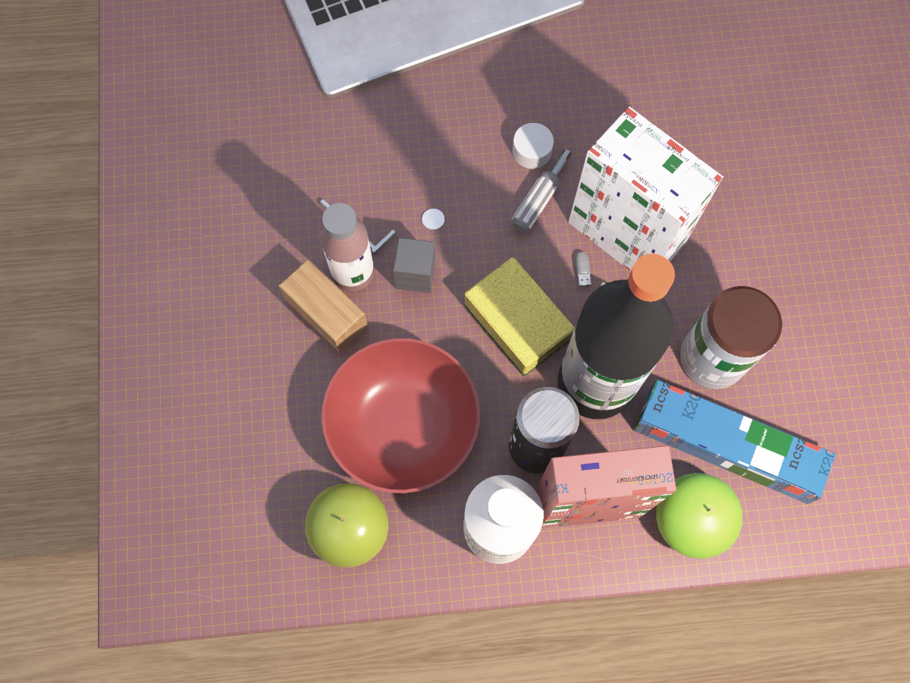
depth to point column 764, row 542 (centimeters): 97.6
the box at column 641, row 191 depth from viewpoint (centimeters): 90.6
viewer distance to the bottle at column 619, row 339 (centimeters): 80.8
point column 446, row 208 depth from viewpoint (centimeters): 107.4
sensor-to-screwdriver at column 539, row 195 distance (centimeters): 105.5
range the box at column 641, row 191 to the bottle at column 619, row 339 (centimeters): 16.6
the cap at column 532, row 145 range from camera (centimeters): 106.9
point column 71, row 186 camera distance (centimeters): 174.7
